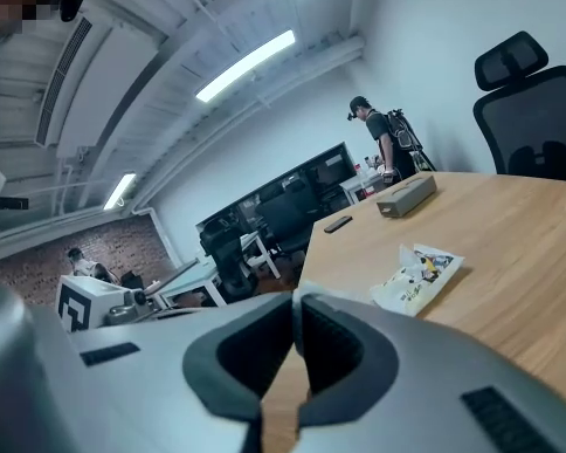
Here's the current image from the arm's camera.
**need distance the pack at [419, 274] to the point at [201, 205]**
approx. 3.91 m

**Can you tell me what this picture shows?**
A tilted view from a gripper shows an office-like room with a wooden table holding a crumpled packet, a grey box and a small dark object, with people, desks and chairs in the background.

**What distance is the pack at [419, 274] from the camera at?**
approx. 0.25 m

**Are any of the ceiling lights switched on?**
Yes, the long ceiling lights are glowing.

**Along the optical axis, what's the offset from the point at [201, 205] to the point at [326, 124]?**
approx. -0.97 m

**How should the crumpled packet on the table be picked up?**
Pinch it gently by an edge and keep it level, since it may be open and its contents could spill.

